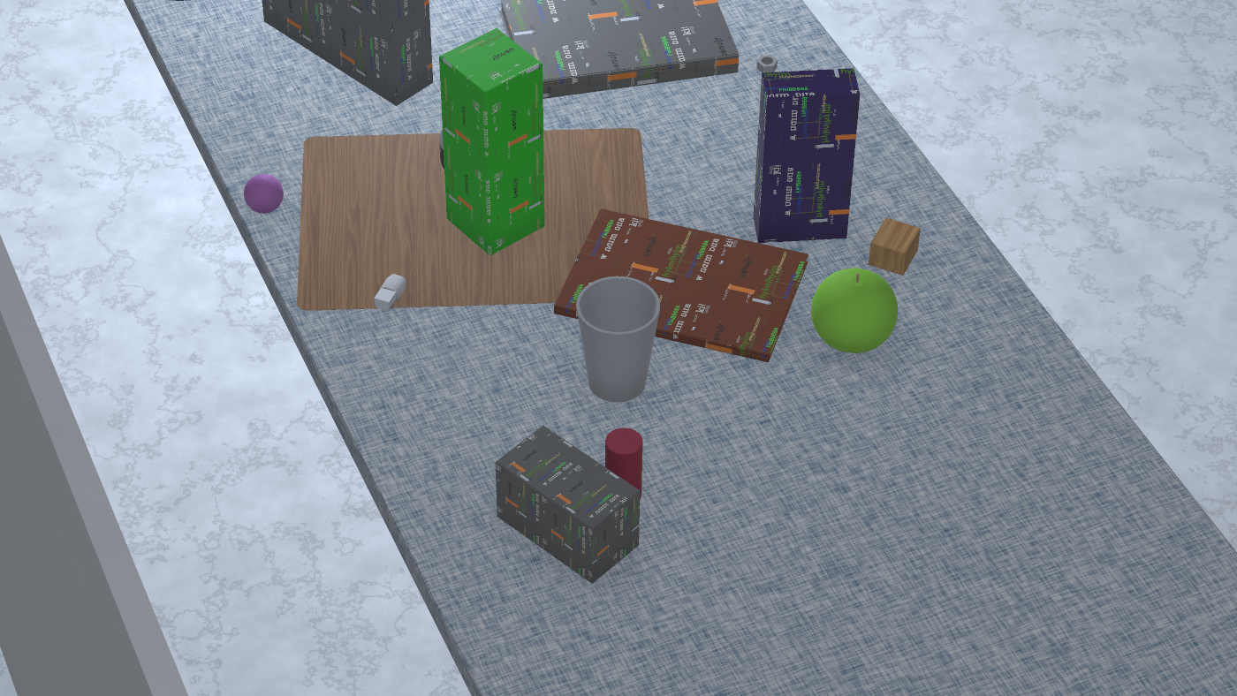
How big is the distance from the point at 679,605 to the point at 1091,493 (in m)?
0.403

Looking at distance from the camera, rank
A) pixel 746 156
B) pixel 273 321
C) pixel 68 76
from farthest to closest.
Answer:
pixel 68 76 → pixel 273 321 → pixel 746 156

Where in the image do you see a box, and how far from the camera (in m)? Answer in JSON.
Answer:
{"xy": [805, 155], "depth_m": 2.646}

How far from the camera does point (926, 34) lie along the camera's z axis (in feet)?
13.044

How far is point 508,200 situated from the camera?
267.4 cm

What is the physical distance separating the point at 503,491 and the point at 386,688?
0.750 meters

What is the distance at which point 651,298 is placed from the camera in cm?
252.9

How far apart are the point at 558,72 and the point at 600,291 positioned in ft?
1.348

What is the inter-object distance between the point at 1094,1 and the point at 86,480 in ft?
8.390

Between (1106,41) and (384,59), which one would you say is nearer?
(384,59)

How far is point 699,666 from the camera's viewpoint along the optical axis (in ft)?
7.679

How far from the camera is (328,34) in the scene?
9.483 ft

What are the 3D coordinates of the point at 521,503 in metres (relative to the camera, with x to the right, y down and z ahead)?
(-0.086, 0.139, 2.416)

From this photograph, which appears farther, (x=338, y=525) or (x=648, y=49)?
(x=338, y=525)

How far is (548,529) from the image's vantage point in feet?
7.897

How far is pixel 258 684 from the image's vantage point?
3114 millimetres

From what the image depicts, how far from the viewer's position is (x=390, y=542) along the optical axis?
10.721 feet

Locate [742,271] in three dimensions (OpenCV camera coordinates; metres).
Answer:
(0.122, -0.075, 2.677)

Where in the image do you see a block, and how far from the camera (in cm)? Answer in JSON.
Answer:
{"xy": [894, 246], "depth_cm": 267.7}
